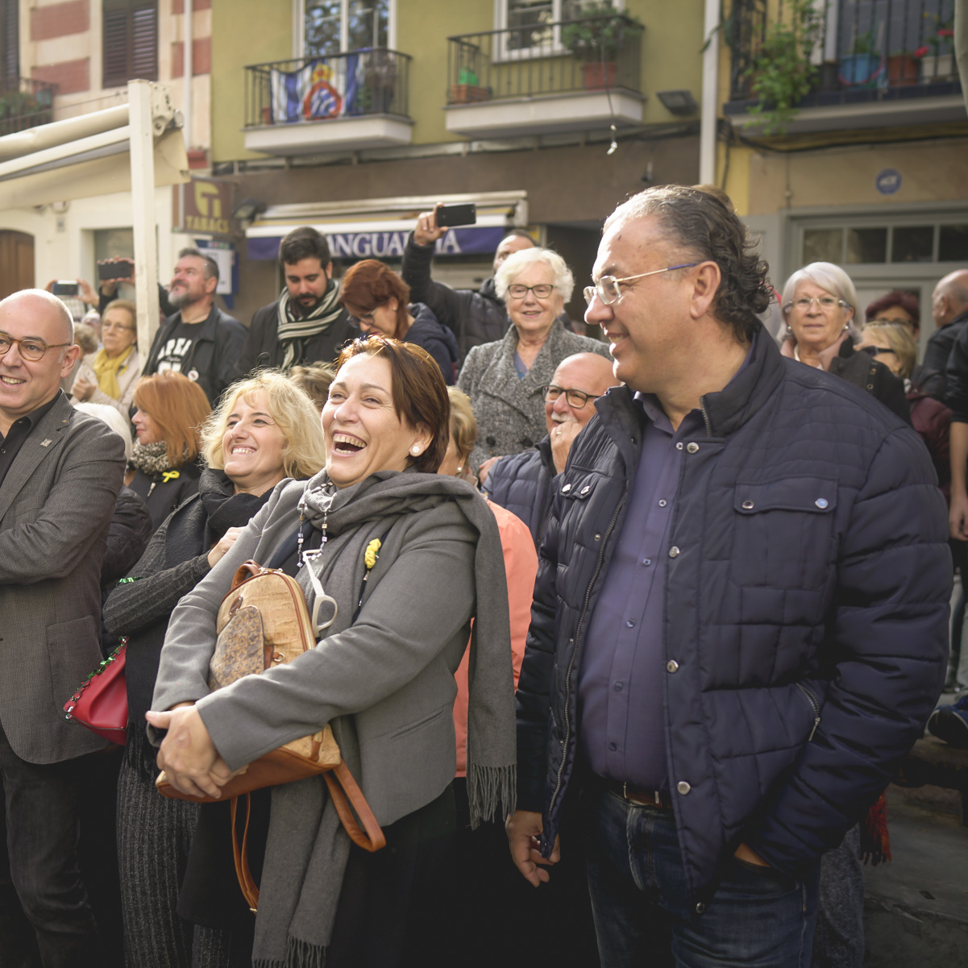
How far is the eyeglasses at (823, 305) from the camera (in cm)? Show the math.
Opposite edges: (789, 304), (849, 304)
Real size ~ 24.7 cm
Apparent size = 849 - 789 = 60 px
Focal length ~ 1130 px
Depth = focal length * real size / apparent size = 1130 * 24.7 / 60 = 465.2 cm
